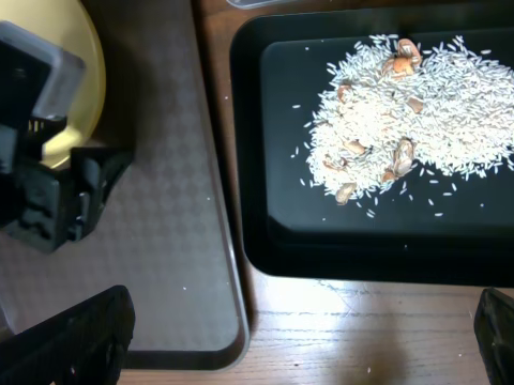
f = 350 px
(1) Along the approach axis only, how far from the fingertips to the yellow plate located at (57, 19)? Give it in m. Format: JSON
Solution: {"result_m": 0.245}
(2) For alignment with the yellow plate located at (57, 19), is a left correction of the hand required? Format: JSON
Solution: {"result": true}
